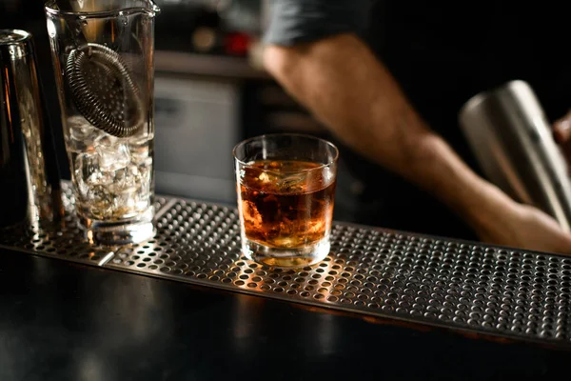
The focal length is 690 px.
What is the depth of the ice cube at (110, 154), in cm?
74.8
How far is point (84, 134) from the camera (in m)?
0.746
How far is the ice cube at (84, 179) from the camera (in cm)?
75.2
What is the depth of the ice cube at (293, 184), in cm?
70.4
